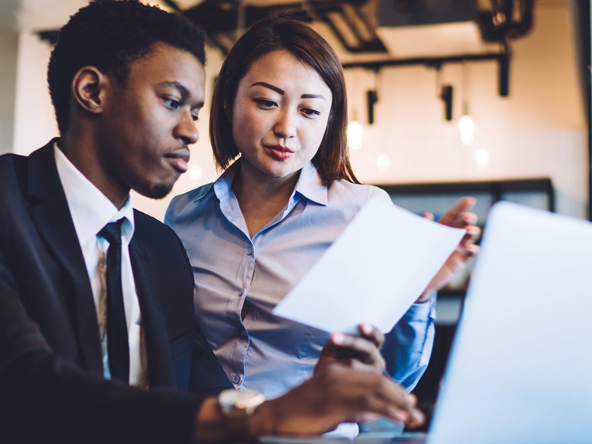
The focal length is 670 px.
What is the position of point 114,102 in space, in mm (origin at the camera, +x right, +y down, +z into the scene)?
(-288, -190, 1063)

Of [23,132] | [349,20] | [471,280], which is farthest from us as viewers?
[349,20]

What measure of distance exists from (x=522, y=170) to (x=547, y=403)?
5.28m

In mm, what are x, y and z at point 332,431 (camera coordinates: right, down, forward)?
(69, 396, 1266)

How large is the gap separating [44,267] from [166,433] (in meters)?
0.36

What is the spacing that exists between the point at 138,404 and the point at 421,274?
420mm

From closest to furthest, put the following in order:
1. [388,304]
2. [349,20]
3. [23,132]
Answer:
1. [388,304]
2. [23,132]
3. [349,20]

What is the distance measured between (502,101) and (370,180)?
4.39 ft

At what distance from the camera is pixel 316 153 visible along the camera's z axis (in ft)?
5.11

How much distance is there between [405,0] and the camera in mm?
4355

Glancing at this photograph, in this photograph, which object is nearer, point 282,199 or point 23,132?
point 282,199

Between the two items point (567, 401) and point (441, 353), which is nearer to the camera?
point (567, 401)

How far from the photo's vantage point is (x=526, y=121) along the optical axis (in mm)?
5754

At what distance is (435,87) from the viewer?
19.7ft

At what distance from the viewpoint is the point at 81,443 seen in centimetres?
72

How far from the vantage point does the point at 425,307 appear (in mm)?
1224

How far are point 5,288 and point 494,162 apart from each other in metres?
5.39

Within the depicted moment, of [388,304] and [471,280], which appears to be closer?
[471,280]

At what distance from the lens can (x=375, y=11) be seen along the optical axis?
4.57 metres

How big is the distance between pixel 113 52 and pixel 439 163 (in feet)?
16.8

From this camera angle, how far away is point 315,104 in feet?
4.56

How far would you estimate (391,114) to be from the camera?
613cm

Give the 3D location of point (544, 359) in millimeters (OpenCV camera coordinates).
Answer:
(273, 152, 738)
